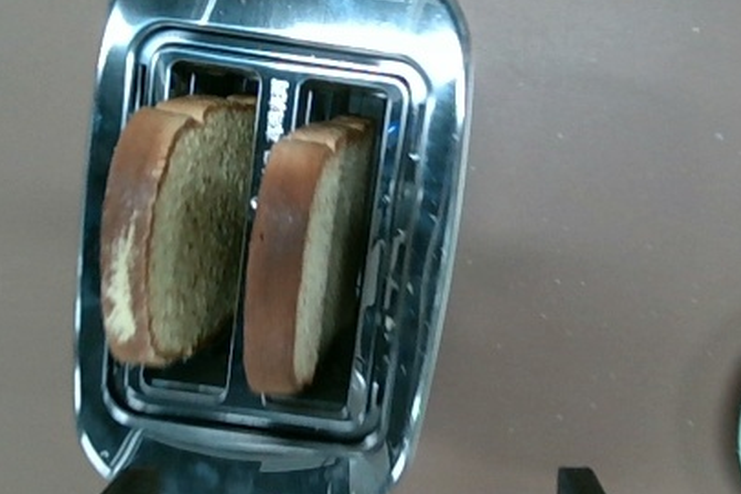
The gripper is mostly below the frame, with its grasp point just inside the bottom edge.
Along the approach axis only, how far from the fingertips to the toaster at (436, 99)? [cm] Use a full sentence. Ignoring sideways offset, the toaster at (436, 99) is ahead of the fingertips along the gripper's axis by 12.8 cm.
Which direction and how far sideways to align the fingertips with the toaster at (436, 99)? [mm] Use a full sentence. The side-to-side move that centers the gripper on the toaster at (436, 99) is 23 mm to the right.
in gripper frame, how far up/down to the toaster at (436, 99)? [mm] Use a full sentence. The gripper's vertical error to the toaster at (436, 99), expressed in its own frame, is 98 mm up.
